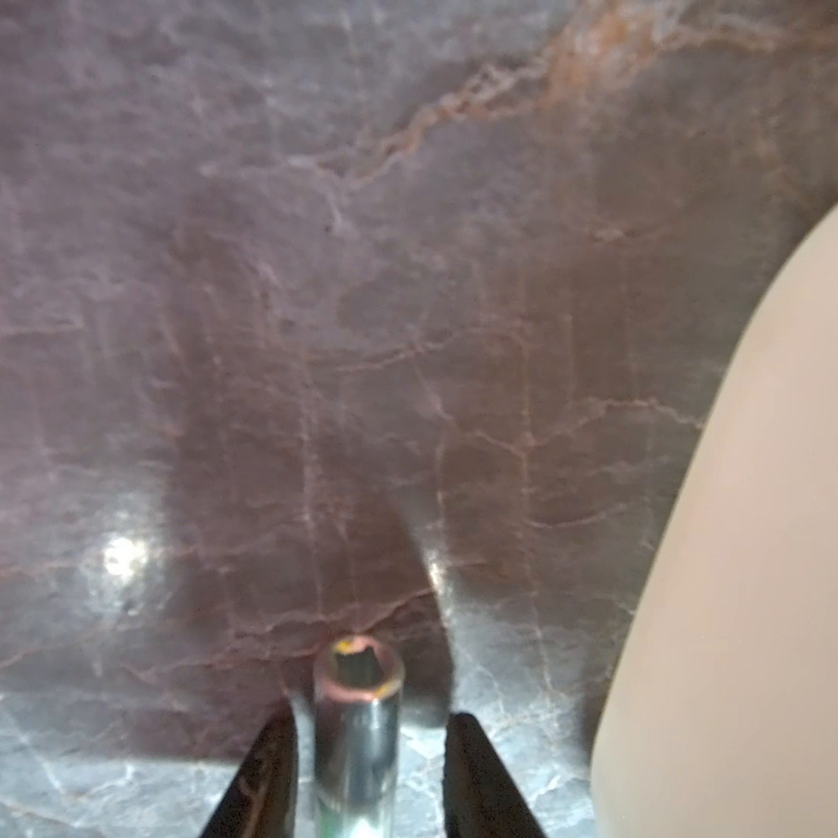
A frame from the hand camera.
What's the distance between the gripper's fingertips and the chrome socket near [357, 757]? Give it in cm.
0.5 cm.
